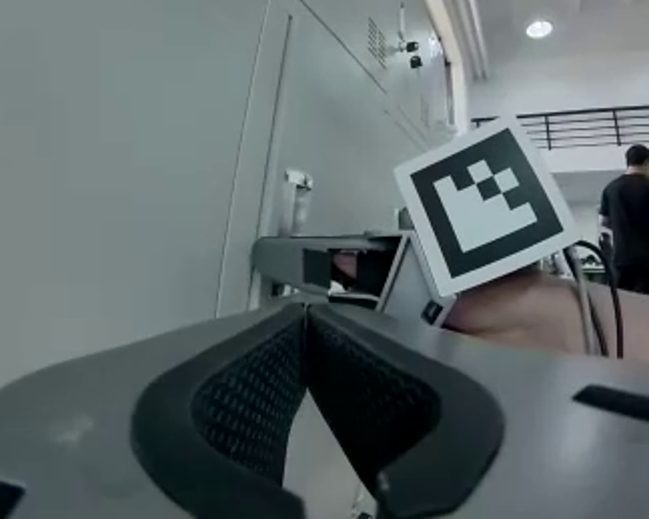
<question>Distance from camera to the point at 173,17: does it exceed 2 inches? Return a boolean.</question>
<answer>true</answer>
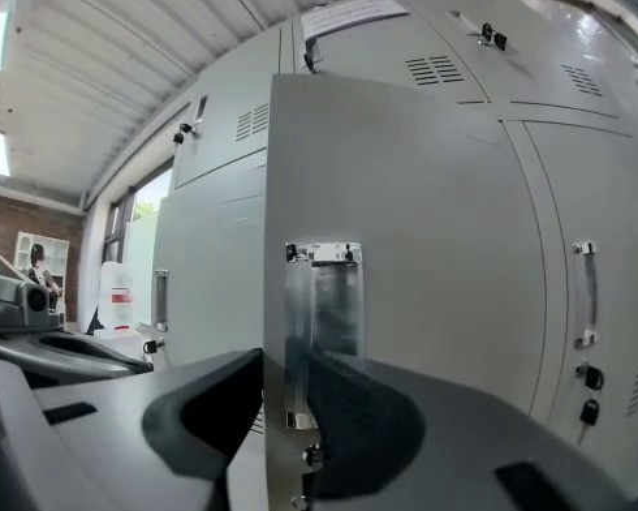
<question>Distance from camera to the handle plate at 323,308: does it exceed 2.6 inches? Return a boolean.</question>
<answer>true</answer>
